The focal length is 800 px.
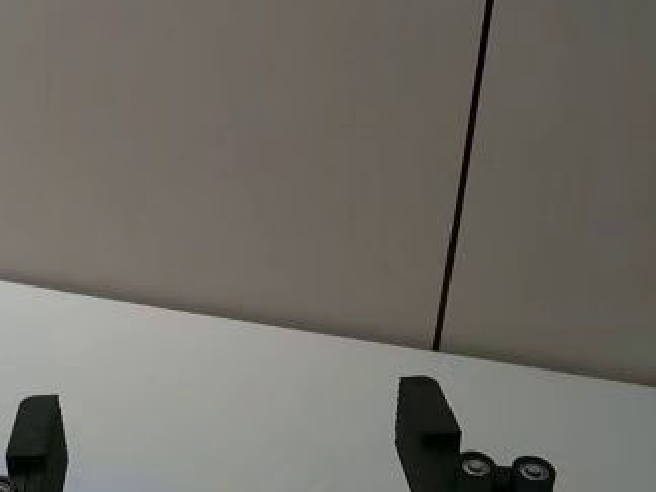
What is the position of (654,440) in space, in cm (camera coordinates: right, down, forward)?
(18.9, 11.3, 50.5)

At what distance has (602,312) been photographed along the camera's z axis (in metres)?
0.538

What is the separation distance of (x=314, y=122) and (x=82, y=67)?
0.159m

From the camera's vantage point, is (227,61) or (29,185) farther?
(29,185)

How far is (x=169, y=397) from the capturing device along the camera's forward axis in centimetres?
48.9

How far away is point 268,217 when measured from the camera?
540mm

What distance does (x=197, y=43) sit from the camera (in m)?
0.492

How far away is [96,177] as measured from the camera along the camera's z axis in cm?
54.5

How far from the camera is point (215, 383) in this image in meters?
0.507

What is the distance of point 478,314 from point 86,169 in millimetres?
285

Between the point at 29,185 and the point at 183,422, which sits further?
the point at 29,185

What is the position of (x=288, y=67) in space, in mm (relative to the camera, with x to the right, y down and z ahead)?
(-25, -111, 492)

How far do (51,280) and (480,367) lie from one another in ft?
1.028

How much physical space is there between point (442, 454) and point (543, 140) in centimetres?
36.4

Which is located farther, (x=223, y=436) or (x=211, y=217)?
(x=211, y=217)

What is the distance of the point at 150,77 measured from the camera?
1.661 feet

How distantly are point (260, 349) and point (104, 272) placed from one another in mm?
134

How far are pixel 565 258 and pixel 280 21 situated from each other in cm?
23.0

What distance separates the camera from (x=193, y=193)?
0.539m

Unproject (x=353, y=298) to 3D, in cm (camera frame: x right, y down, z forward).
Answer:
(1.6, 3.6, 55.7)

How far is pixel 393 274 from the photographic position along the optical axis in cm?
54.5
